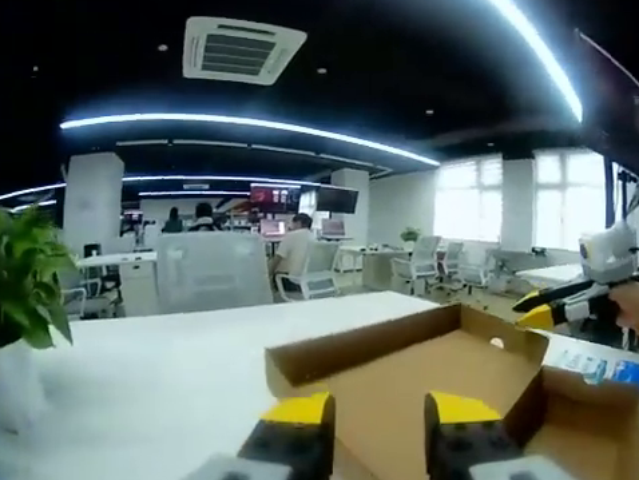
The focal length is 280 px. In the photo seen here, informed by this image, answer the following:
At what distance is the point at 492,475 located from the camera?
4.2 centimetres

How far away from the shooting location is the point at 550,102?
85.77 inches

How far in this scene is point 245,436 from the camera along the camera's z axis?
27.5 cm

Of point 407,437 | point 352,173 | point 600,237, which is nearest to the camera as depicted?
point 407,437

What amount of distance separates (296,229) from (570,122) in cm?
385.8

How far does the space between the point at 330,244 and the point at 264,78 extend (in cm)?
182.3

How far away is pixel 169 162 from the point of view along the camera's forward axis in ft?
15.933

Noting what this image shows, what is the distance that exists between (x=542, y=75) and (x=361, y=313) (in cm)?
297.7

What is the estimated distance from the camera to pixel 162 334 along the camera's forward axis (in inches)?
23.41

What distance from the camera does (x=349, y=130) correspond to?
4073 mm

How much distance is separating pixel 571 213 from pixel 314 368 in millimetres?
4529

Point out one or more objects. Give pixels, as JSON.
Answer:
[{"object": "blue soft pack", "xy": [619, 375]}, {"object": "potted plant", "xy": [0, 289]}]

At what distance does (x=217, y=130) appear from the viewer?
394.2 centimetres

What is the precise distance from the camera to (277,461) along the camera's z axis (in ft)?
0.190

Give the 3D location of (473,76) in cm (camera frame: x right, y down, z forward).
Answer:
(147.9, -177.5, 224.7)

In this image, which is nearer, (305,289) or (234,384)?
(234,384)

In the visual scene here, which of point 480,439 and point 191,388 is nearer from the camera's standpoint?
point 480,439

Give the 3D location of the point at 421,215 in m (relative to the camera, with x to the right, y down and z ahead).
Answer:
(2.041, -0.514, 5.395)
